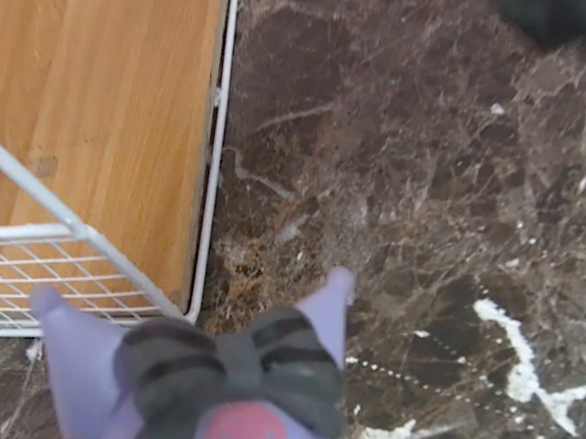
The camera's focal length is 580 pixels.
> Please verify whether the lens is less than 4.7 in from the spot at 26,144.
Nope
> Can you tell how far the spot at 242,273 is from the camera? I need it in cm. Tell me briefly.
Relative to the camera, the spot at 242,273 sits at a depth of 23.3 cm.
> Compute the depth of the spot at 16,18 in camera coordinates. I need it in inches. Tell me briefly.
Seen from the camera, the spot at 16,18 lies at a depth of 13.0 in.
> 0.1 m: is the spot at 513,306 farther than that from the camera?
Yep
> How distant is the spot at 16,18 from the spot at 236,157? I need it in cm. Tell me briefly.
Going straight from the spot at 236,157 to the spot at 16,18 covers 17.3 cm.
